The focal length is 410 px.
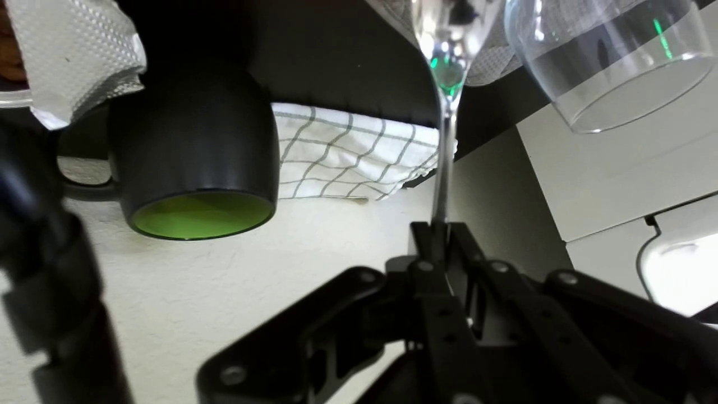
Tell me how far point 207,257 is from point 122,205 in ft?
0.58

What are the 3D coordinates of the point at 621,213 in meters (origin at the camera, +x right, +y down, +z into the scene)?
(0.318, 0.012, 0.506)

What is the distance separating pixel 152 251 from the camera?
37.3 cm

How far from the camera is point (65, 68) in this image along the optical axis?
17.3 centimetres

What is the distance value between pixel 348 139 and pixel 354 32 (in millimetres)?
123

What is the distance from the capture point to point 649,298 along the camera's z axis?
48.8 centimetres

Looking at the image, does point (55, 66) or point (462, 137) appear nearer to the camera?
point (55, 66)

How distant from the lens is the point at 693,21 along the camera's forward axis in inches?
7.58

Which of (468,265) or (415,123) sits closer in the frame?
(468,265)

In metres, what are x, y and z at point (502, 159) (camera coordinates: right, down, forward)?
(0.212, -0.067, 0.624)

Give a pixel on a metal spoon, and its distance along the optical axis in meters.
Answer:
(446, 152), 0.158 meters

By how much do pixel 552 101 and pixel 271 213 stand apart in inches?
7.40

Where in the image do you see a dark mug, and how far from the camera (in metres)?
[194, 152], 0.225 metres

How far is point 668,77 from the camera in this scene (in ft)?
0.72

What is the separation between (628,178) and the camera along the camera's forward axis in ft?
1.63

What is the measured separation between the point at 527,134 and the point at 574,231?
0.490ft

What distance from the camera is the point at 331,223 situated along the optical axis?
0.52 meters

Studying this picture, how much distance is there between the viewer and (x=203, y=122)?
0.23 metres

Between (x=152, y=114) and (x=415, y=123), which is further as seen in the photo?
(x=415, y=123)
